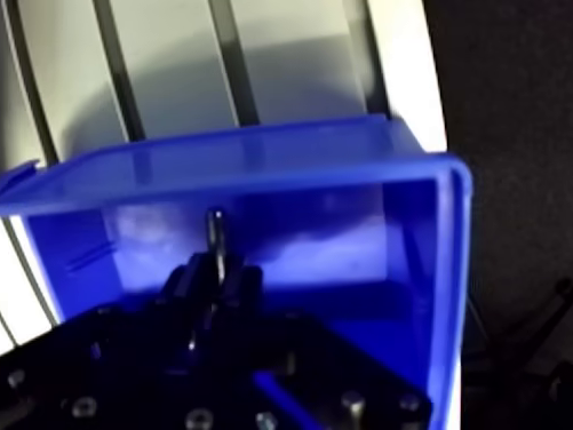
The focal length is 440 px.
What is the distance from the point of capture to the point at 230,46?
16.4 cm

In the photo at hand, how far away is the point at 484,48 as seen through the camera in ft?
3.088

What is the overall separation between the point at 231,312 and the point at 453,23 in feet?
3.367

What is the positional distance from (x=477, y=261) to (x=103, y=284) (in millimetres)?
1150

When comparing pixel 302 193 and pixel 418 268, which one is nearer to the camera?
pixel 418 268

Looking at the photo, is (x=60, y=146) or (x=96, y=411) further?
(x=60, y=146)

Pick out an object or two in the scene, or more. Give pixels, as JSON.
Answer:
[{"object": "blue bin", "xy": [262, 160]}]

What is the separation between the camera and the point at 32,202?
0.113 m

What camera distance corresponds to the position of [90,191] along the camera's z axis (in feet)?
0.373

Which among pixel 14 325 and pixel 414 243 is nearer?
pixel 414 243

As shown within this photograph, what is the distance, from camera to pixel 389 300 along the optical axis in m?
0.189

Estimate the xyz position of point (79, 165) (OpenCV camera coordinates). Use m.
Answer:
(-0.080, -0.020, 0.156)

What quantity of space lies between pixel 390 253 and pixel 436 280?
2.90 inches

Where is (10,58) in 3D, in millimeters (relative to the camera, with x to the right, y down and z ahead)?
(-134, -76, 172)

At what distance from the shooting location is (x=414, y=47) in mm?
150

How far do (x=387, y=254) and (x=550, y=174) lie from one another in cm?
109.4

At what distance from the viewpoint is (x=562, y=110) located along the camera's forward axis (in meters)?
0.967

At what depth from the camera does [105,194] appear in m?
0.108
